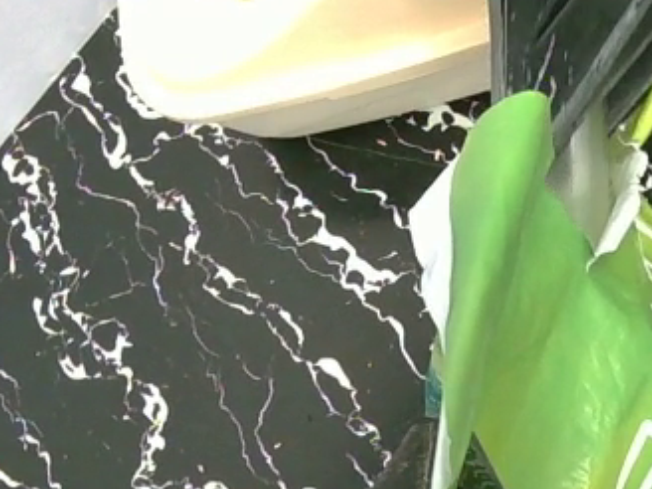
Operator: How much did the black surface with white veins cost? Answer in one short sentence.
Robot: I can't tell its price from what I see.
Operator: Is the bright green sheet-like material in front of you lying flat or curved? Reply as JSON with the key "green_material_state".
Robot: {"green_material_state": "curved"}
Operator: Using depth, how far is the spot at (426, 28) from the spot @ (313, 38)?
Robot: 5.4 centimeters
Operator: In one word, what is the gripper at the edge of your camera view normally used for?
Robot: Grasping
